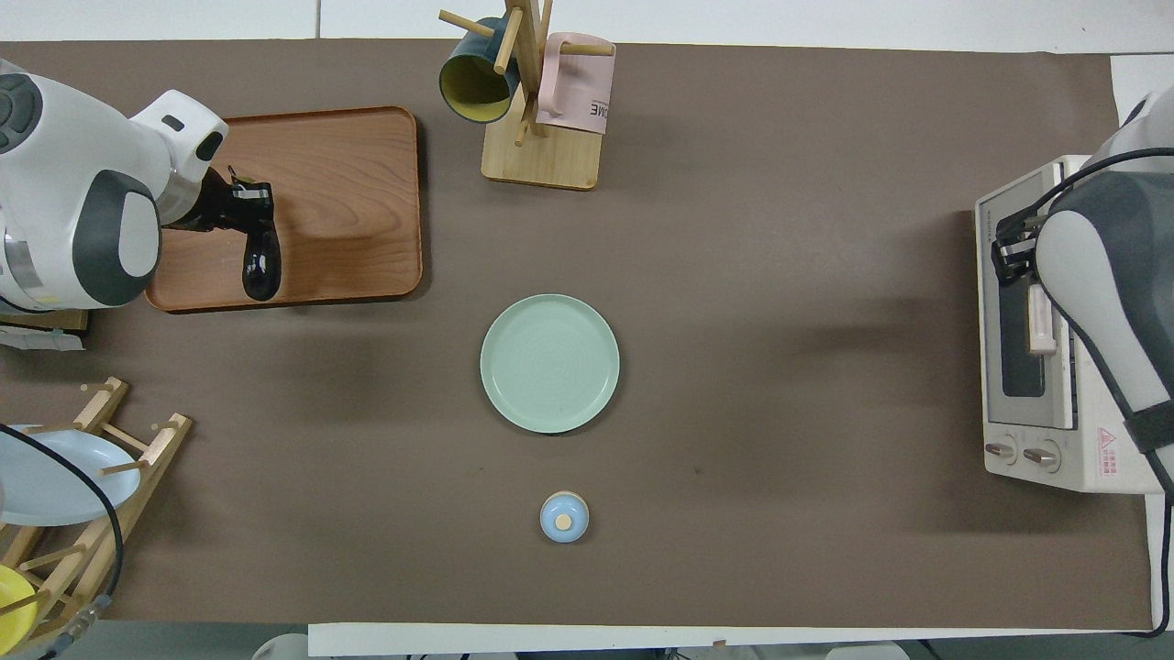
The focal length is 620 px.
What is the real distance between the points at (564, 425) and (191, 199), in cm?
49.5
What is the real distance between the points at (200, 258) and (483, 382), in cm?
42.5
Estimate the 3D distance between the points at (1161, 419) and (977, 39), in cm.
74.5
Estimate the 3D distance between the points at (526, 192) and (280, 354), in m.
0.400
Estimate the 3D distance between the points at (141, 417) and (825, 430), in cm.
92.1
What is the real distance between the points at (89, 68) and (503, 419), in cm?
77.3
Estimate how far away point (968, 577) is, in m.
0.830
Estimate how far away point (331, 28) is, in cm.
88.7
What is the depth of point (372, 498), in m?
0.837
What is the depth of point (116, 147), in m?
0.519
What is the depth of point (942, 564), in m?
0.832
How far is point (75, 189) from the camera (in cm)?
48.6
